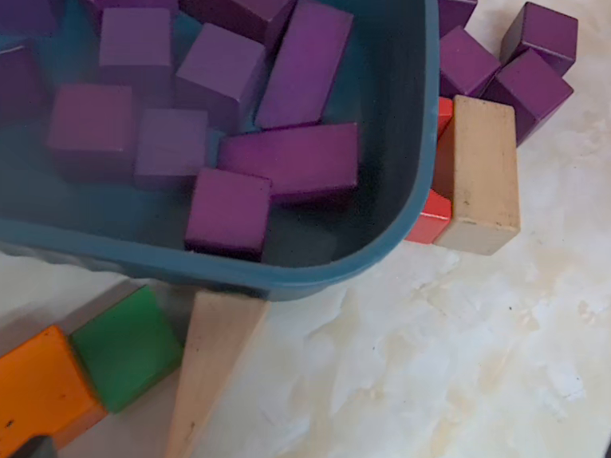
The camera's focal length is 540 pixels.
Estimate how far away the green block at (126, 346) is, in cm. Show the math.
Physical span ≈ 3.0 cm
Edge pixels: (104, 312), (152, 386)
Span in the image = √((152 - 104)² + (386 - 312)²) = 88 px
Depth = focal length × physical span / span in the image = 540 × 3.0 / 88 = 18.4 cm
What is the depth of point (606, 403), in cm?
22.3
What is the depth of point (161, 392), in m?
0.20
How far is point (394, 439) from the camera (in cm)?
20.4
